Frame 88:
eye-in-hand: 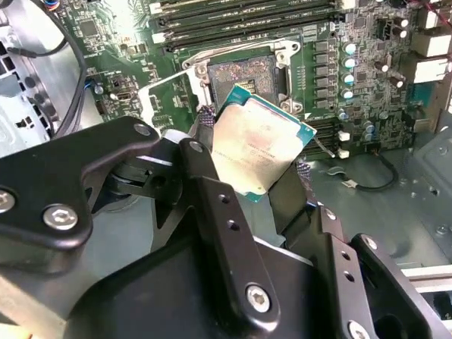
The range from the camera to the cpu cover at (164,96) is 11 inches.
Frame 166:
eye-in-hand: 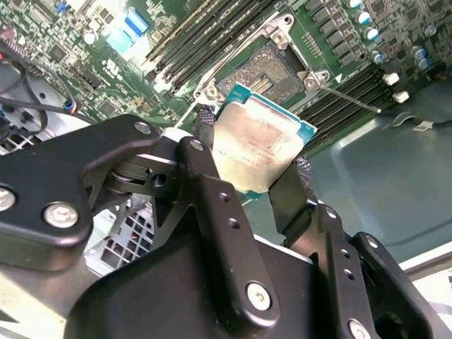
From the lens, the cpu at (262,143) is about 6 inches away.
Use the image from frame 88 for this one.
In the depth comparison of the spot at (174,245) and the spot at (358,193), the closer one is the spot at (174,245).
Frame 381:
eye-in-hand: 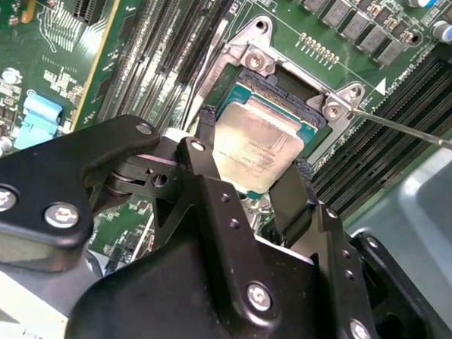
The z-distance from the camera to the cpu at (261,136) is 6 inches.
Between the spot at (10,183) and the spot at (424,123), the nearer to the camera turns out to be the spot at (10,183).
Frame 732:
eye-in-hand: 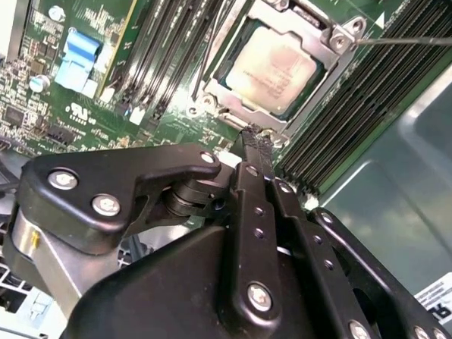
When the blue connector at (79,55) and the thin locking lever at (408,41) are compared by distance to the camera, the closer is the thin locking lever.
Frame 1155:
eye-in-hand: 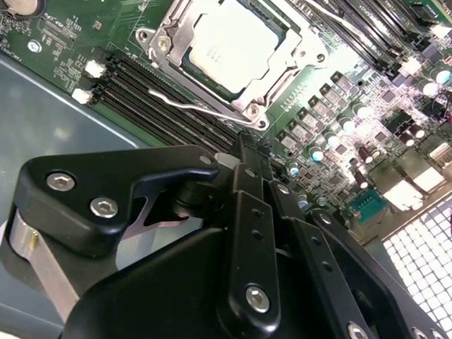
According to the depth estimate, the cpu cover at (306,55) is 7 inches from the camera.
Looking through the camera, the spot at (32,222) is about 3 inches away.
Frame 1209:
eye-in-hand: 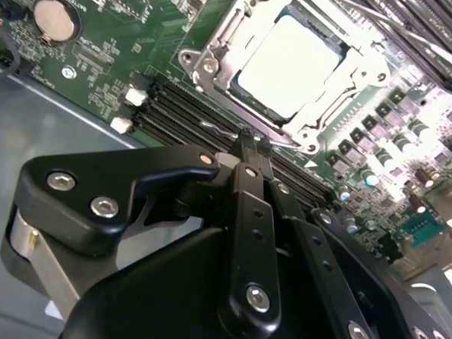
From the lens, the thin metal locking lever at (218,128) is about 7 inches away.
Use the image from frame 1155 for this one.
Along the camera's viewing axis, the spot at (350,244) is 4 inches out.
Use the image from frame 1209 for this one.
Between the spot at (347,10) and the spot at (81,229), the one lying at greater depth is the spot at (347,10).
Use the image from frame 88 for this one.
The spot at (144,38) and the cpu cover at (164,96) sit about 2 inches from each other.
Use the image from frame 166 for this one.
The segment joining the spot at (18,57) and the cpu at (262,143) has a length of 9 inches.
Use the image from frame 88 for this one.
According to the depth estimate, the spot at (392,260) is 4 inches from the camera.
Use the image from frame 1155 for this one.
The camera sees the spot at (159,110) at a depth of 8 inches.
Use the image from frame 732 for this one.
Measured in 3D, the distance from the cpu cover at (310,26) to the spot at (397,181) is 4 inches.
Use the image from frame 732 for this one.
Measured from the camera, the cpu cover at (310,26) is 7 inches away.
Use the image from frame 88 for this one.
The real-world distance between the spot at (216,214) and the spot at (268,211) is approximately 8 inches.
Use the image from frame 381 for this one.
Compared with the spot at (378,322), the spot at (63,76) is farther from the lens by 2 inches.
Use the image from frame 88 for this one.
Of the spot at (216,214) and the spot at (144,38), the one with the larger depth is the spot at (144,38).
